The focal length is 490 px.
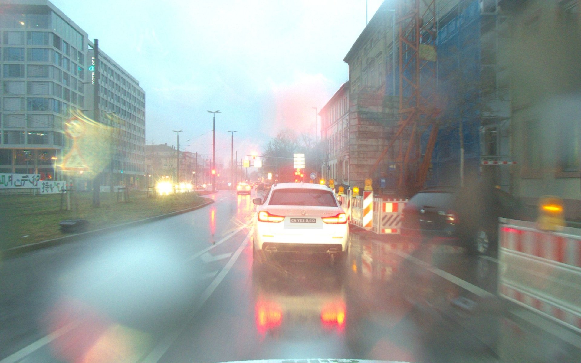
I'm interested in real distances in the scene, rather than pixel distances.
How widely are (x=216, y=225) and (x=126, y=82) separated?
6513 millimetres

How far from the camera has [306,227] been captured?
8247 mm

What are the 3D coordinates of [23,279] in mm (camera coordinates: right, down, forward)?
(-6655, 2359, 11964)

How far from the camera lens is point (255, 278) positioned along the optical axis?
817cm

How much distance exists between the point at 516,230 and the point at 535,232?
15.8 inches

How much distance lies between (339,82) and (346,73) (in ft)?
0.99

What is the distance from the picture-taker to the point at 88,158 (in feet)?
41.8

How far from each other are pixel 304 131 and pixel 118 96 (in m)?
64.1

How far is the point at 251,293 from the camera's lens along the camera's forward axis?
8053 millimetres

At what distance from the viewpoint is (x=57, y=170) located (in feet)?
41.3

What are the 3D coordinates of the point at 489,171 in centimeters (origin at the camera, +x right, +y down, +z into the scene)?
(907, -29, 2276)

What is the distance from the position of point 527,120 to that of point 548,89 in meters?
1.72

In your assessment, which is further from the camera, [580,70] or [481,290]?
[580,70]

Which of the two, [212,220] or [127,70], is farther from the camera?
[127,70]

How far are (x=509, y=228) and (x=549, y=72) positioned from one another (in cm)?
1470

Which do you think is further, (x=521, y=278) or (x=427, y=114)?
(x=427, y=114)

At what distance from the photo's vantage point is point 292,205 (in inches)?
327

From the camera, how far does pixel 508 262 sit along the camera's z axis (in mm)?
6169

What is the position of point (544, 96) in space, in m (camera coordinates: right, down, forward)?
(9.32, -2.91, 18.27)

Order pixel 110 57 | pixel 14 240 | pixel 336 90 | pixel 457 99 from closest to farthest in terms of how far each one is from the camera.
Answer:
pixel 14 240 < pixel 110 57 < pixel 336 90 < pixel 457 99

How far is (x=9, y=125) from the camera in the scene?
39.4ft

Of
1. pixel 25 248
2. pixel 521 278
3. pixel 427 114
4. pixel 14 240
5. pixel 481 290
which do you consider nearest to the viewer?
pixel 521 278

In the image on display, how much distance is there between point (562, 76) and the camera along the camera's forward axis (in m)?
17.2
